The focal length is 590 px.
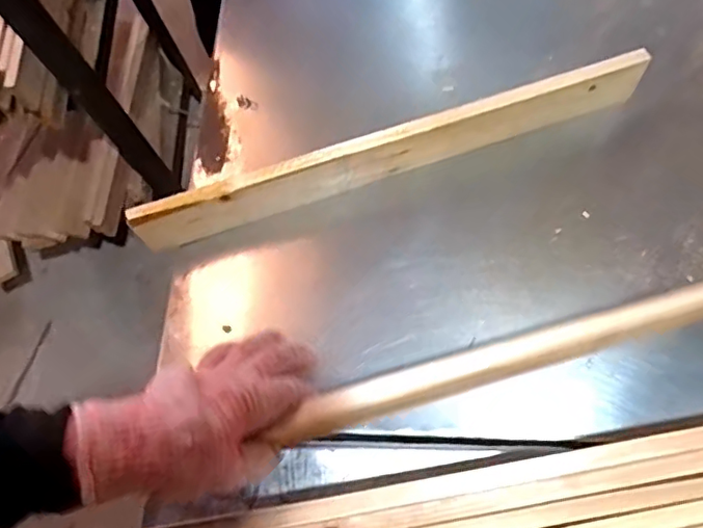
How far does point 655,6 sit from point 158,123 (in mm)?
1040

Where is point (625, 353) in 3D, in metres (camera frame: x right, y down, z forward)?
(0.239, 0.078, 0.498)

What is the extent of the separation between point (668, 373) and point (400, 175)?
297mm

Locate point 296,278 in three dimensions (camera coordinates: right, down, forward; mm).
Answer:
(-51, 13, 552)

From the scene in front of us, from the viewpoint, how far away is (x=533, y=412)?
0.479 m

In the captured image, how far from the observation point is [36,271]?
4.500 ft

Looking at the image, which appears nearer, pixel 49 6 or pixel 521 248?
pixel 521 248

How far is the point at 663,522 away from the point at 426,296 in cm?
24.9

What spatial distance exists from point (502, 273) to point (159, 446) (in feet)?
1.056

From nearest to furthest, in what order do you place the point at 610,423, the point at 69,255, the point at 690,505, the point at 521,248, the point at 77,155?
the point at 690,505 < the point at 610,423 < the point at 521,248 < the point at 77,155 < the point at 69,255

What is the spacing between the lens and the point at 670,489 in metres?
0.392

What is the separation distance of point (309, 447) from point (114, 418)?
0.177 meters

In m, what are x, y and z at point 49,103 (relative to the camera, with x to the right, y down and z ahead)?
(-0.454, -0.242, 0.919)

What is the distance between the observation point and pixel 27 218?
3.828 ft

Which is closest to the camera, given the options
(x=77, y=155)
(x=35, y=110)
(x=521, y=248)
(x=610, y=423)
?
(x=610, y=423)

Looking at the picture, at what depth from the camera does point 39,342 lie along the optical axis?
4.411 feet

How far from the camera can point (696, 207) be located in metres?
0.532

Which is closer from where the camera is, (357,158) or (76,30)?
(357,158)

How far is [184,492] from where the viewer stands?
1.147ft

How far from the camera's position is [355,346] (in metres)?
0.525

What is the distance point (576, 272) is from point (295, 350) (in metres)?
0.265

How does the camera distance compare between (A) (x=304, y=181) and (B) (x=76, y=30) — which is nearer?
(A) (x=304, y=181)

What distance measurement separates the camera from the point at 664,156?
55.7cm
